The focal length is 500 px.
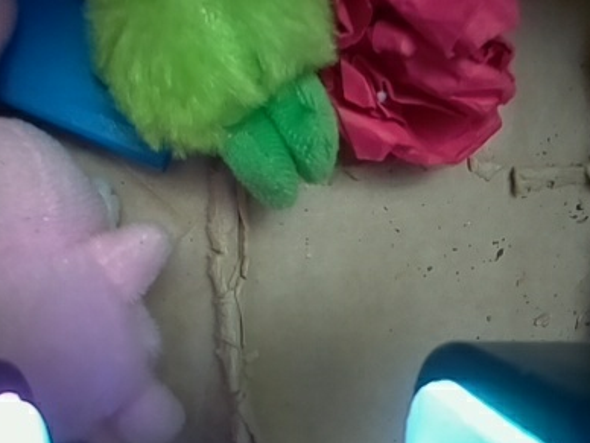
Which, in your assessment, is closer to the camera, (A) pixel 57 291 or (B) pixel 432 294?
(A) pixel 57 291

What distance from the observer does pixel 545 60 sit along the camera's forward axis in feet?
0.510

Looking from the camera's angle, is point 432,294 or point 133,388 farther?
point 432,294

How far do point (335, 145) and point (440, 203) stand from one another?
5.5 centimetres

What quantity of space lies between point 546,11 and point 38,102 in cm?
14.8

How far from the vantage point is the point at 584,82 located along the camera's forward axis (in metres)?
0.158

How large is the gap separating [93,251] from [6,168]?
0.024 metres

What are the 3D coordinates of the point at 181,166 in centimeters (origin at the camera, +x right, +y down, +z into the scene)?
(-3.0, -1.5, 13.3)

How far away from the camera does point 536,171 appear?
0.153 metres

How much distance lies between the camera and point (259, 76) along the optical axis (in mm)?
88

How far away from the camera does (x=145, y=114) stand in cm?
8.9

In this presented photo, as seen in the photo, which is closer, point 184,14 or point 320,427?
point 184,14

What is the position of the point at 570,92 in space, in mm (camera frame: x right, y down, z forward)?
(82, -38, 157)

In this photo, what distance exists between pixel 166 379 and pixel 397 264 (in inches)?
2.76

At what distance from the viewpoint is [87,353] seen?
0.310 ft

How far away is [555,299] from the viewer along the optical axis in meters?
0.151

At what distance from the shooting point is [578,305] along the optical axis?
0.500 feet

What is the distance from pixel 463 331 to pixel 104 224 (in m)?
0.101

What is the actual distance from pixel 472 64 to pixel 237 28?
51 millimetres

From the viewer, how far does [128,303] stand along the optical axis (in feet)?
0.332

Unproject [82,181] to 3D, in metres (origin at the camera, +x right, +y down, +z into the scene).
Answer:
(-0.045, -0.008, 0.102)
